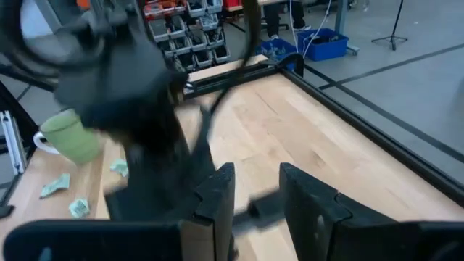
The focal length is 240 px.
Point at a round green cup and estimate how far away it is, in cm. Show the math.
Position in the image: (69, 138)
Edge pixels: (47, 120), (87, 162)
Apparent span = √((87 − 47)² + (162 − 120)²) = 58 px
True span ≈ 11.8 cm
Depth = focal length × true span / apparent span = 240 × 11.8 / 58 = 48.8 cm
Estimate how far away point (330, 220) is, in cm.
6.0
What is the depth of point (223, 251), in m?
0.07
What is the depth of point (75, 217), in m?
0.41
